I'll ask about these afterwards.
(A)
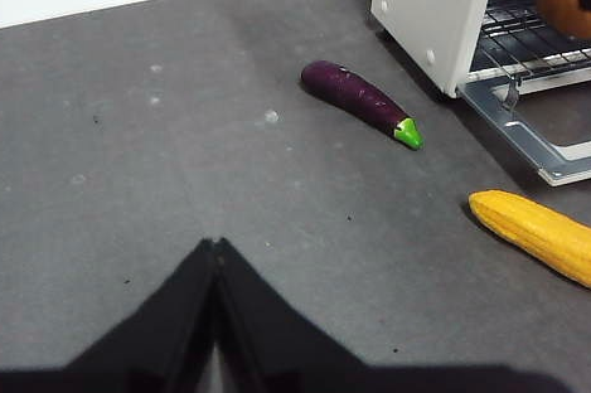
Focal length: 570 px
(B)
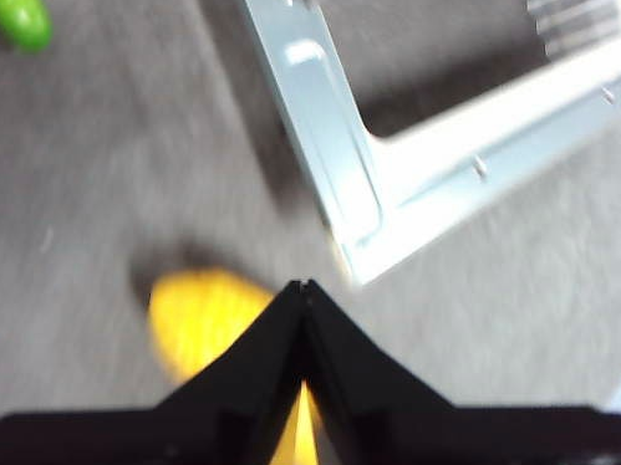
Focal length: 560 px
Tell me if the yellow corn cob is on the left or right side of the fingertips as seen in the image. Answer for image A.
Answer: right
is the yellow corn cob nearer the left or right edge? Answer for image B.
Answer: left
